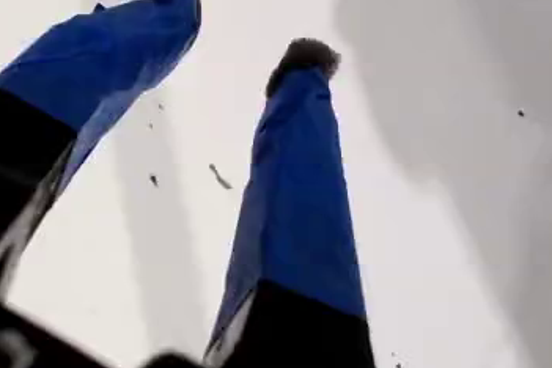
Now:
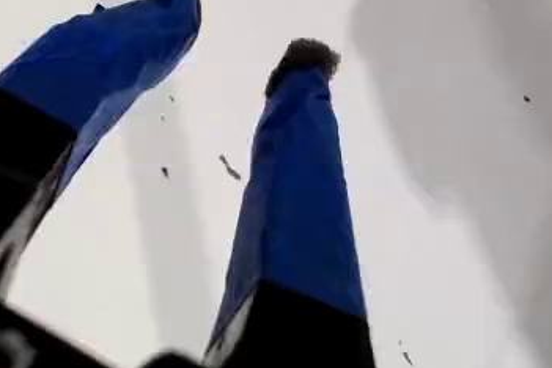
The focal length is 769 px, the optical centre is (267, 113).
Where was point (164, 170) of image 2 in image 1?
[153, 178]
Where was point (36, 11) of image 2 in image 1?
[18, 13]
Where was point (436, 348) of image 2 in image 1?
[429, 359]
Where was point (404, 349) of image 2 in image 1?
[398, 361]
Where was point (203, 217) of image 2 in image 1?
[192, 224]
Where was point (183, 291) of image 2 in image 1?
[172, 298]
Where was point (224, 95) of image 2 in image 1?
[212, 101]
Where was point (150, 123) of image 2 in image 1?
[136, 129]
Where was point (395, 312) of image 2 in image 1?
[388, 322]
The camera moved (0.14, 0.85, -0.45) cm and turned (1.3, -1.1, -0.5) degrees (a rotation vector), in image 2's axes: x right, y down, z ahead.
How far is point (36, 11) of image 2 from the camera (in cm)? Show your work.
Match in image 1: (18, 13)
Lens distortion: small
Corrected for the turn = (18, 13) rotated by (-1.3, 1.1, 0.5) degrees = (36, 29)
Parallax in y = 29 − 11 = 18 px
Pixels from centre = 29 − 113 = -84 px
Depth = (focal length × move down − pixels from centre × move ahead) / parallax = (769 × 0.85 − (-84) × (-0.45)) / 18 = (653.65 − 37.8) / 18 = 615.85 / 18 = 34.2 cm
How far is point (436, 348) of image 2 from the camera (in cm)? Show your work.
Match in image 1: (429, 359)
Lens distortion: small
Corrected for the turn = (429, 359) rotated by (-1.3, 1.1, 0.5) degrees = (444, 381)
Parallax in y = 381 − 348 = 33 px
Pixels from centre = 381 − 113 = 268 px
Depth = (focal length × move down − pixels from centre × move ahead) / parallax = (769 × 0.85 − 268 × (-0.45)) / 33 = (653.65 − (-120.6)) / 33 = 774.25 / 33 = 23.5 cm
